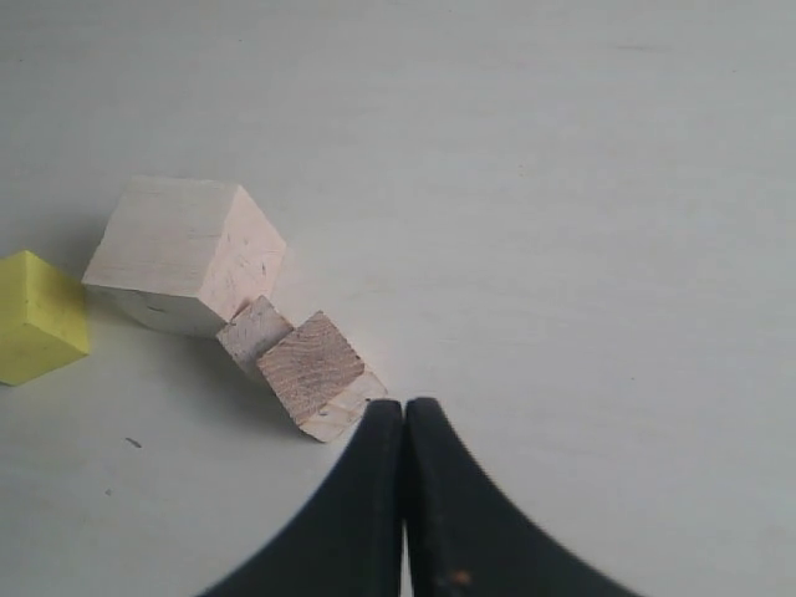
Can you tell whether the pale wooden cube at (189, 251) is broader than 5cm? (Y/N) Y
